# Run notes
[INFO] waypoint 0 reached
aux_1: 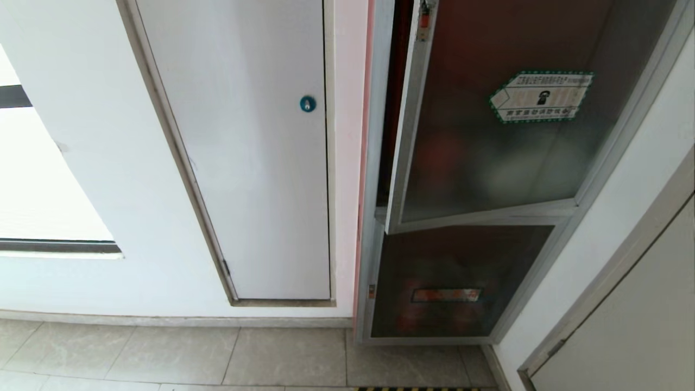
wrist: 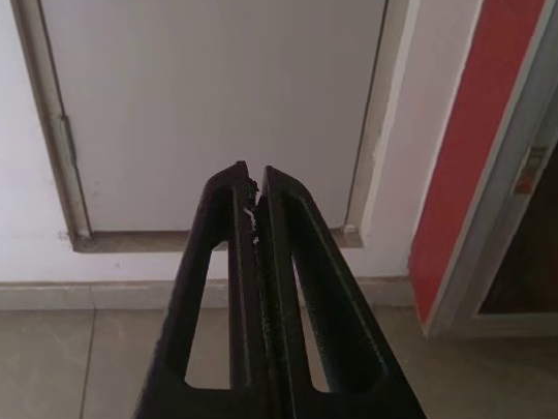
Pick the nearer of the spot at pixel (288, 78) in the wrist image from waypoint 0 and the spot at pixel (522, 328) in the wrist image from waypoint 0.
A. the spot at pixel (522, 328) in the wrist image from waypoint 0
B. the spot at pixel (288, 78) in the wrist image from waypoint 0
B
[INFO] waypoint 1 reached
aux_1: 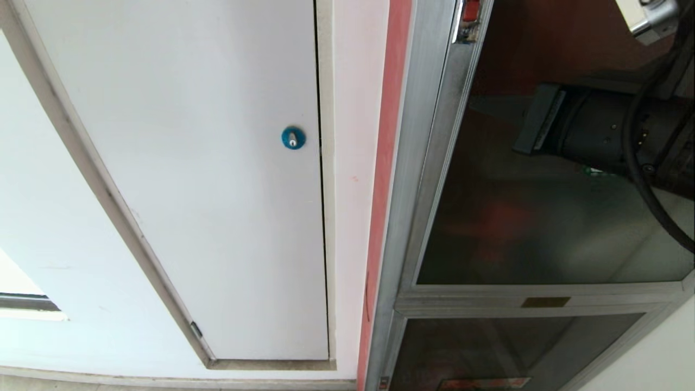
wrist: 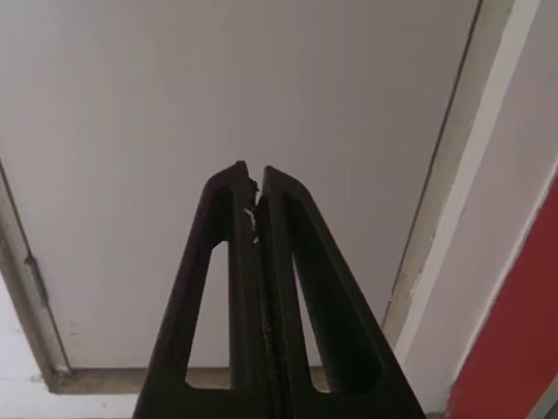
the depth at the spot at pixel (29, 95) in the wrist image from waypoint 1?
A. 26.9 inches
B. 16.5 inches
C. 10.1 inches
A
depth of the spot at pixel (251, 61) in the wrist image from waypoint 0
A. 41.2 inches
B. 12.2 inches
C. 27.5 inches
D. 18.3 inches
A
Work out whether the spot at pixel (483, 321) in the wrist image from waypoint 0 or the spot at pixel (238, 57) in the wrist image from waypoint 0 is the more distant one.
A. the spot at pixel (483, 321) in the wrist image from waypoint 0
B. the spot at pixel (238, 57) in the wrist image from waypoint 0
A
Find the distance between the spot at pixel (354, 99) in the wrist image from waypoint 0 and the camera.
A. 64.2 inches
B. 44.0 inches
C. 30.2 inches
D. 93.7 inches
B
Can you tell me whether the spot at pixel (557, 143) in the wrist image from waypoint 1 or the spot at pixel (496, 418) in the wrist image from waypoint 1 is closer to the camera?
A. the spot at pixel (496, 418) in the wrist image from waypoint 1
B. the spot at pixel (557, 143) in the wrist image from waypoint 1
B
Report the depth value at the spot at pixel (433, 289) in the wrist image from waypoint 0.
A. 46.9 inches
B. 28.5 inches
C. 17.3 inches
A
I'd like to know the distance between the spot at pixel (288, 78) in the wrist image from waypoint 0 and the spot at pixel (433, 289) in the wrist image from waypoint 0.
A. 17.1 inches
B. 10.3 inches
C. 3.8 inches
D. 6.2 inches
A
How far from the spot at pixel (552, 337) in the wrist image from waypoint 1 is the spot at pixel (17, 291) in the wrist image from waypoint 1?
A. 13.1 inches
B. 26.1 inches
B
